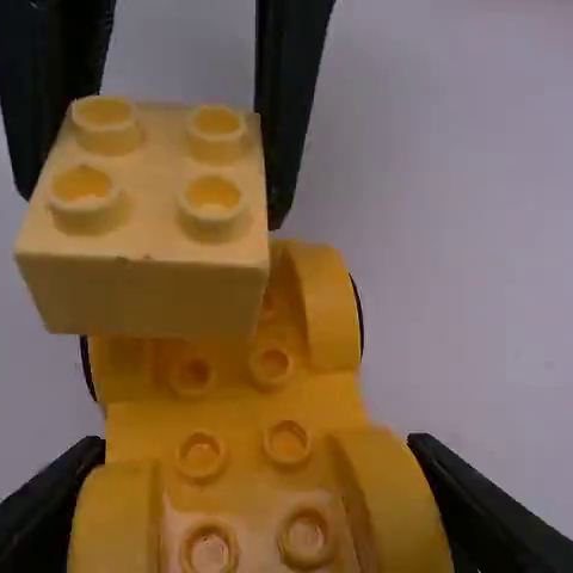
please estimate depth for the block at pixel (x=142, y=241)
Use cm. 6.0 cm
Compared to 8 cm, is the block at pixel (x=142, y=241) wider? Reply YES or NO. NO
